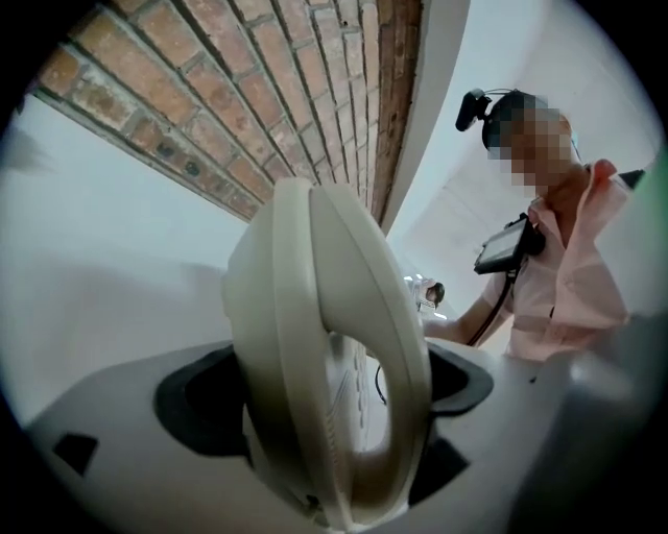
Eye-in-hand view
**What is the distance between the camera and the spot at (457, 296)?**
Roughly 313.3 centimetres.

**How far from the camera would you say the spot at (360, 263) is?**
That's 6.1 centimetres.

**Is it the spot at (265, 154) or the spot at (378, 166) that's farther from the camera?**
That would be the spot at (378, 166).

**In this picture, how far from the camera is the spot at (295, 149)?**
It's 32.4 centimetres away.

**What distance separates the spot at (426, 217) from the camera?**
That's 273.7 centimetres.

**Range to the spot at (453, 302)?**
I'd estimate 330.1 centimetres.

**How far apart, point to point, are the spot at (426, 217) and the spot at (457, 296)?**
About 206.9 centimetres apart.

